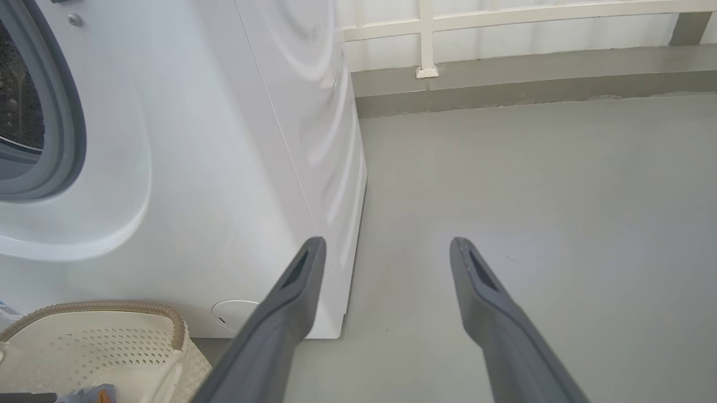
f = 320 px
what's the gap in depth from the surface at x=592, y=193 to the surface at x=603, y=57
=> About 305 mm
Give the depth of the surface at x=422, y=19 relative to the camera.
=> About 796 mm
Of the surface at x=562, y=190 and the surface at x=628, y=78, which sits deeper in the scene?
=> The surface at x=628, y=78
